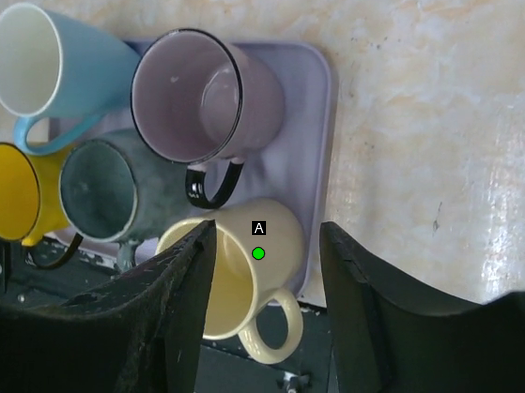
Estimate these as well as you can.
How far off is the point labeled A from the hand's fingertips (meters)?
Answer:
0.091 m
